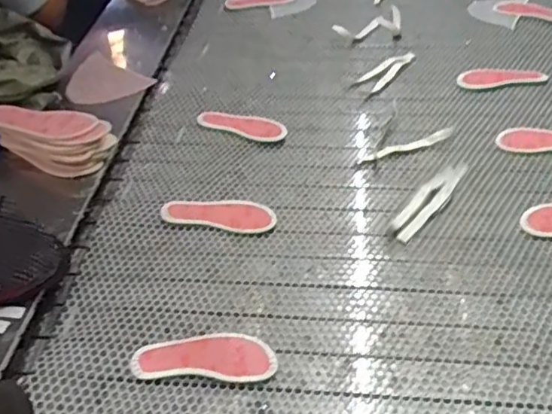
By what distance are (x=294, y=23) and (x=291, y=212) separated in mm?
715

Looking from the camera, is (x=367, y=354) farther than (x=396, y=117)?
No

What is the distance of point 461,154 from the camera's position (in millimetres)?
1216

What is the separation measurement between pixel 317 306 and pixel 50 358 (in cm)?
43.1

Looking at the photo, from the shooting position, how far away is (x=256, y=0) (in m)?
1.73

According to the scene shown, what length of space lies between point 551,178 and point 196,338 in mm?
763

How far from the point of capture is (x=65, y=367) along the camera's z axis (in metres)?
0.90

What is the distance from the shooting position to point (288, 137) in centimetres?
127.9

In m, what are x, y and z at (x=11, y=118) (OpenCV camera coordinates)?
(-0.536, -0.179, 1.191)

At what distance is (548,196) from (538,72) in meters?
0.42

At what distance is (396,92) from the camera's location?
4.525 feet

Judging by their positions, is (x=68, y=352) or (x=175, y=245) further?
(x=175, y=245)

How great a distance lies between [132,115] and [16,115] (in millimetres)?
234

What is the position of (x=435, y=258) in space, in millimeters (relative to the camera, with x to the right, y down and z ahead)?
(280, 90, 1031)

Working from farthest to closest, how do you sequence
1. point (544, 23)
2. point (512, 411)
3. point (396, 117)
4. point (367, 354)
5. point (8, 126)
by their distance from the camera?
point (544, 23) > point (396, 117) > point (8, 126) > point (367, 354) > point (512, 411)

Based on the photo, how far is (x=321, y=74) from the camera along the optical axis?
56.50 inches

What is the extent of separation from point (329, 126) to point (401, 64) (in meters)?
0.31

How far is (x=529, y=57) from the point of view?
1.49 meters

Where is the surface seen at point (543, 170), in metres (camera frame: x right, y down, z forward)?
(0.541, -0.074, 1.191)

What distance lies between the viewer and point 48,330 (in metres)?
0.96

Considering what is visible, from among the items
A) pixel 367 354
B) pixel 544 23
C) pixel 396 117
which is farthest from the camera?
pixel 544 23

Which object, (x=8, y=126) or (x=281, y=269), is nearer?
(x=281, y=269)

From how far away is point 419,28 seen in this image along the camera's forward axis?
1611mm
